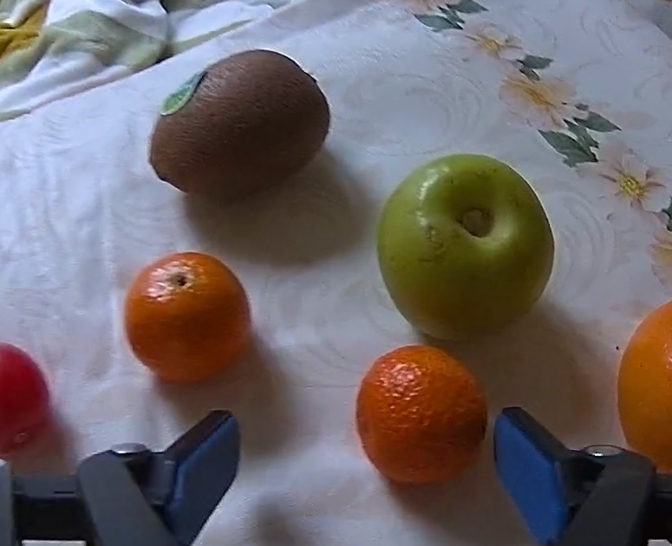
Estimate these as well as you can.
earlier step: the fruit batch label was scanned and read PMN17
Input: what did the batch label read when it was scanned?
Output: the batch label read PMN17.
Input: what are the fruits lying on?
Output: a white cloth with a floral pattern
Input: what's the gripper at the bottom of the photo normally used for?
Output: it's used for grasping and picking things up.
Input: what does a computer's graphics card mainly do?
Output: renders images for the display
Input: is the surface at (x=430, y=464) closer than 4 inches to the camera
Output: no
Input: Find the depth of the surface at (x=86, y=144). (in inches) Round it. Just the number.
Output: 10
Input: How far from the camera would you say the small red fruit at (x=0, y=395) is (inches)? Round it. Just the number.
Output: 6
Input: Guess how far the green apple at (x=464, y=245) is from the lens. (in inches) Round it. Just the number.
Output: 6
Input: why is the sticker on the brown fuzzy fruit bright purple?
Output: the sticker isn't purple, it's green.
